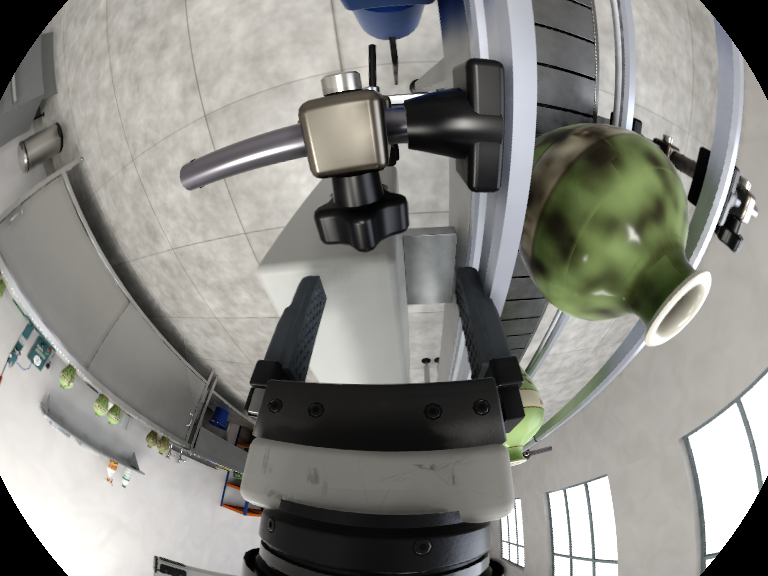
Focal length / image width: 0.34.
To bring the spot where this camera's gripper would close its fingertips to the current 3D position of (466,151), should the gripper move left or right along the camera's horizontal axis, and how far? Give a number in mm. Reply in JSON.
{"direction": "right", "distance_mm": 23}

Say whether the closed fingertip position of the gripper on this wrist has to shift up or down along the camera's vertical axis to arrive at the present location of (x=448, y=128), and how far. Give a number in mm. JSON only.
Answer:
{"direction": "up", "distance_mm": 43}

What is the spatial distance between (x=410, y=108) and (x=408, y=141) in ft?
0.035

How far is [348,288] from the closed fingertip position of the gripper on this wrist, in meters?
0.032

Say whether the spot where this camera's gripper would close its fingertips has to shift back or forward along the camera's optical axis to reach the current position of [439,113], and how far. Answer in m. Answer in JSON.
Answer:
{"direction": "back", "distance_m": 0.070}

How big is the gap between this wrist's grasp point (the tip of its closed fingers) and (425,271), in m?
0.220

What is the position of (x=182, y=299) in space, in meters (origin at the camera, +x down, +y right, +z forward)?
(0.083, -1.458, 1.467)

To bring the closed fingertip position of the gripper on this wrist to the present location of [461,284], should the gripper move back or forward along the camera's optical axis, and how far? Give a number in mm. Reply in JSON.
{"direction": "back", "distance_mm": 18}

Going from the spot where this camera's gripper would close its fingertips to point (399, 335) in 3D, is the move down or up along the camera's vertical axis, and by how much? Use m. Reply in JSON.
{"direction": "down", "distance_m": 0.036}

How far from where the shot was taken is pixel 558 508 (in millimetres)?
2424

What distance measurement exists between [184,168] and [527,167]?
0.414 ft

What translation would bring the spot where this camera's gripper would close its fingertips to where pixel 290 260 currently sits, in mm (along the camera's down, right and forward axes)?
(-14, -58, 17)

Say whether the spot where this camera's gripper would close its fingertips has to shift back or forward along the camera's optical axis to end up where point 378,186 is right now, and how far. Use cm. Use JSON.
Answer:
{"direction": "back", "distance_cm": 5.0}

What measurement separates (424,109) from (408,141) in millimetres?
11

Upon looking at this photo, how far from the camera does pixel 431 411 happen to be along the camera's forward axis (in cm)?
6.0

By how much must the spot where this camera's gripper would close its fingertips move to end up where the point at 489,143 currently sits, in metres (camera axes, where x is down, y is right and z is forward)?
(-0.040, 0.029, -0.067)

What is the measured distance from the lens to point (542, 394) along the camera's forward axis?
2.219 m

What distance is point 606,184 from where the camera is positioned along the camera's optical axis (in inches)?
2.87

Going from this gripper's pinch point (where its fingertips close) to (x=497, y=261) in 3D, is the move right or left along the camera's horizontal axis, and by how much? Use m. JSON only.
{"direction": "right", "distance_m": 0.042}

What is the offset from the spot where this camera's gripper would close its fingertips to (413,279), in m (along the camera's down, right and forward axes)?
(-0.009, 0.038, 0.223)
